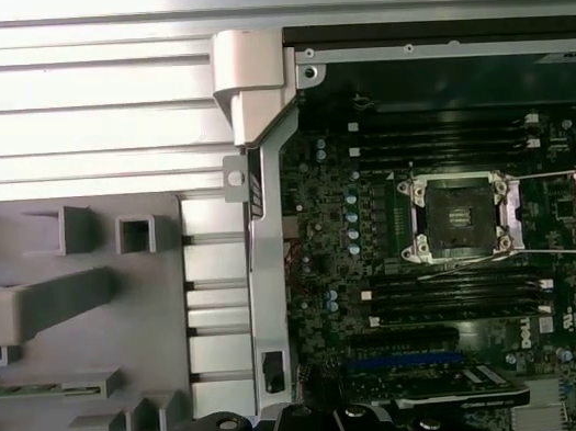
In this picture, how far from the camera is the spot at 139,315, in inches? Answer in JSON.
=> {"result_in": 14.7}
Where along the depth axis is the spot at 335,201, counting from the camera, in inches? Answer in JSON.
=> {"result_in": 14.2}
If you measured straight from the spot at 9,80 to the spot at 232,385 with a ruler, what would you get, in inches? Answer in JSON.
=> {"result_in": 13.1}
